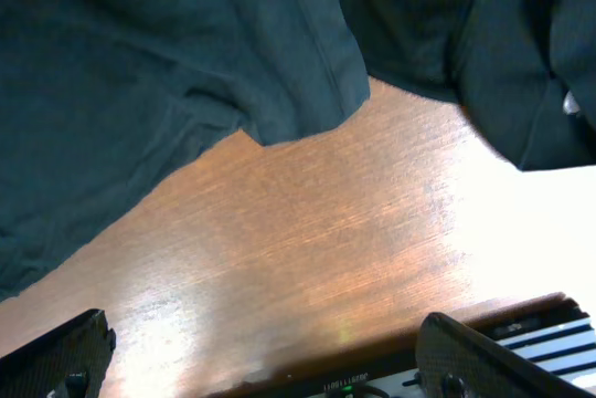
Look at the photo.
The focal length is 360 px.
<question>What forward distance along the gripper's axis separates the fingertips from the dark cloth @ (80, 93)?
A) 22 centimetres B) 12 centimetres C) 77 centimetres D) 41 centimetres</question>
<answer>A) 22 centimetres</answer>
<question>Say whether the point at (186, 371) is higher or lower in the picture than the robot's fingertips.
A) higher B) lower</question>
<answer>B) lower</answer>
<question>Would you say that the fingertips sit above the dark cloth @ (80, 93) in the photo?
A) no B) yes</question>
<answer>A) no</answer>
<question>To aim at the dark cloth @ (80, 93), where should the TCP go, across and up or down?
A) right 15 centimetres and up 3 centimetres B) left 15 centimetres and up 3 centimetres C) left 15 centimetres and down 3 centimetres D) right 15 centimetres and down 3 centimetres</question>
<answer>B) left 15 centimetres and up 3 centimetres</answer>
